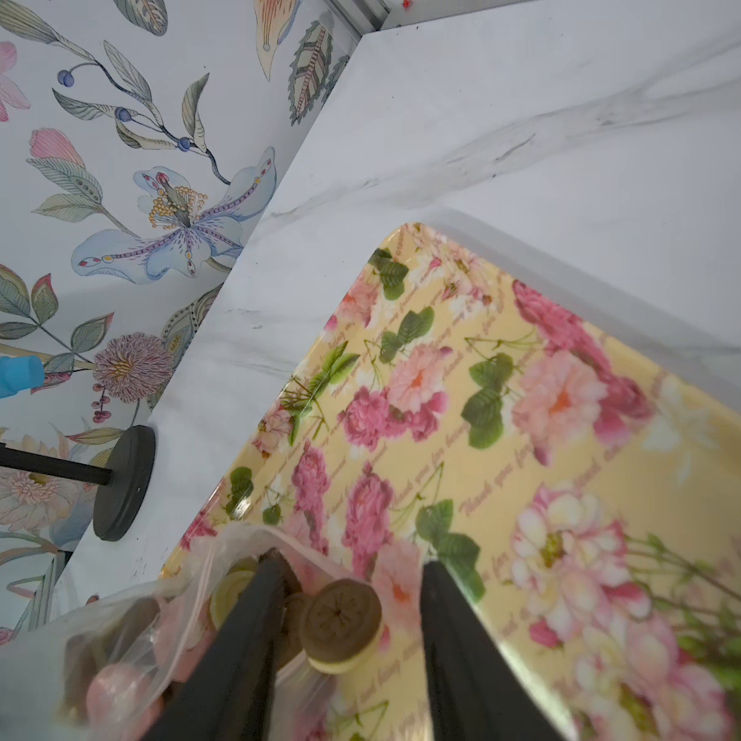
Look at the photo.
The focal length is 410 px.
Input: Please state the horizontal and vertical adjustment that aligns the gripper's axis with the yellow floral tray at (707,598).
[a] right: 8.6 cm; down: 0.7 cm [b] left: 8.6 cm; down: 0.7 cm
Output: [a] right: 8.6 cm; down: 0.7 cm
